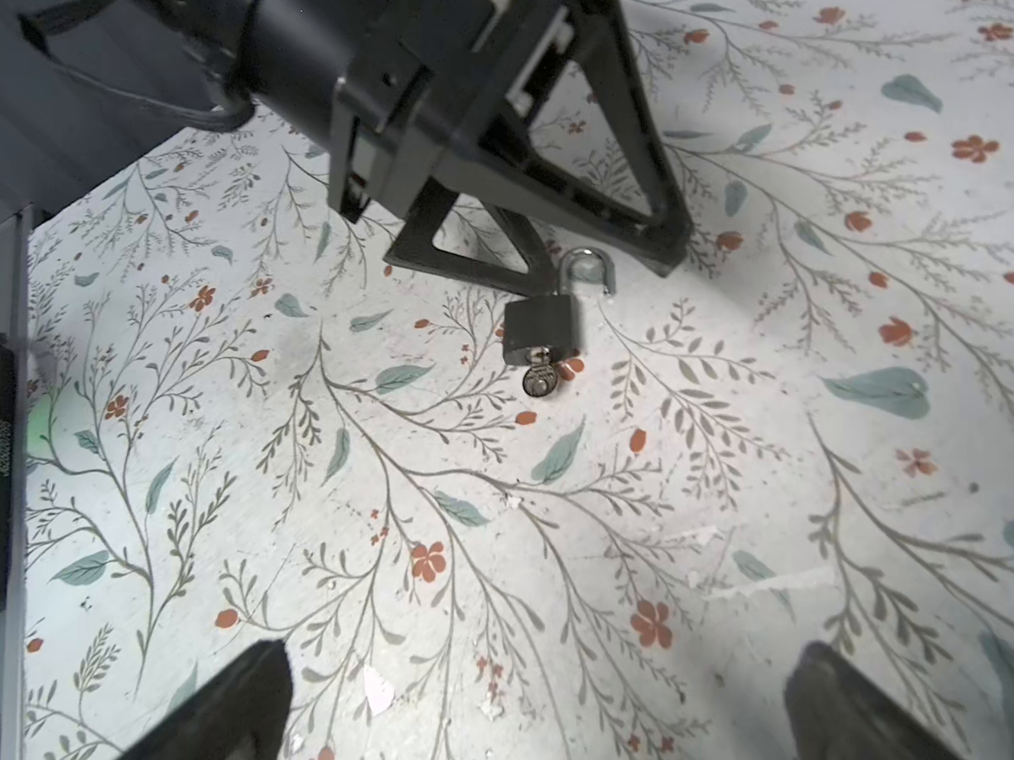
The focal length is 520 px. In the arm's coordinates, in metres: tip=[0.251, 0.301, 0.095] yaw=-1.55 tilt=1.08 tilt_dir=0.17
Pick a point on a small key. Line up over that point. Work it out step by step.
Small key: at (538, 381)
Going straight down, the gripper lands at: (605, 704)
Gap right in the image ≈ -0.020 m
Gap up in the image ≈ 0.114 m
Image right, in the arm's axes = (cos(yaw), sin(yaw)) = (cos(-1.55), sin(-1.55)) = (0.021, -1.000)
Image up, in the arm's axes = (-sin(yaw), cos(yaw)) = (1.000, 0.021)
Move = gap right × image right + gap up × image up = -0.020 × (0.021, -1.000) + 0.114 × (1.000, 0.021) = (0.114, 0.022) m
Goal = tip + move = (0.251, 0.301) + (0.114, 0.022) = (0.365, 0.323) m
Length of the move = √(0.114² + 0.022²) = 0.116 m
Lined up before moving (within 0.02 m)? 0.116 ≥ 0.02, so no
